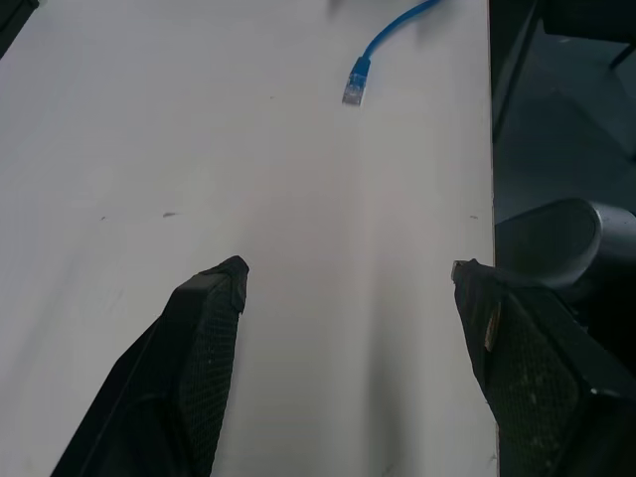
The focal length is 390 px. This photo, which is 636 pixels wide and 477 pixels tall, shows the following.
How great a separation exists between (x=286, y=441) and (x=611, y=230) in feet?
0.958

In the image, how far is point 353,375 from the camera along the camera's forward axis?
160 mm

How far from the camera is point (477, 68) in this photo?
0.262m

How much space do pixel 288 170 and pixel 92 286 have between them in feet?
0.364

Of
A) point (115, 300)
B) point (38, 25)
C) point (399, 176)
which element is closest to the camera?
point (115, 300)

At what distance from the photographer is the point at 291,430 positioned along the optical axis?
0.147 m

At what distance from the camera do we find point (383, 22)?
0.285 m

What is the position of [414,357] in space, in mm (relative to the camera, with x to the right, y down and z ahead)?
(41, 49, 164)

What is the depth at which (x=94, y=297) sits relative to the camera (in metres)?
0.174

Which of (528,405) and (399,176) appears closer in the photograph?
(528,405)

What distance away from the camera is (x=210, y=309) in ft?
0.248

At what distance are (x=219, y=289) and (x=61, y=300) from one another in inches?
5.16

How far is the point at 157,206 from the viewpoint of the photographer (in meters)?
0.199

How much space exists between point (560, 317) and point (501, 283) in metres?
0.013

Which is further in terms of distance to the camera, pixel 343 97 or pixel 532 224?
pixel 532 224

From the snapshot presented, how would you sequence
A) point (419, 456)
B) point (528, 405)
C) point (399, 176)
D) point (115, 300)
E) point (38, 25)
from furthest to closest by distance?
1. point (38, 25)
2. point (399, 176)
3. point (115, 300)
4. point (419, 456)
5. point (528, 405)

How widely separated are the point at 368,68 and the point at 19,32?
0.810 ft

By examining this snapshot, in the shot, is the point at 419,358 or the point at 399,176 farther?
the point at 399,176

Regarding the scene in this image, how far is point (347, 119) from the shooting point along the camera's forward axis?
0.234 meters

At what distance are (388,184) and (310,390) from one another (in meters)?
0.113

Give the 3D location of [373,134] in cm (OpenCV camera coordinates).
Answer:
(3.3, -6.2, 22.9)

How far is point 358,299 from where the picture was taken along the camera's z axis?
0.579ft

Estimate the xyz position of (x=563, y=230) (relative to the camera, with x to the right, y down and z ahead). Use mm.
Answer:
(207, -8, 324)
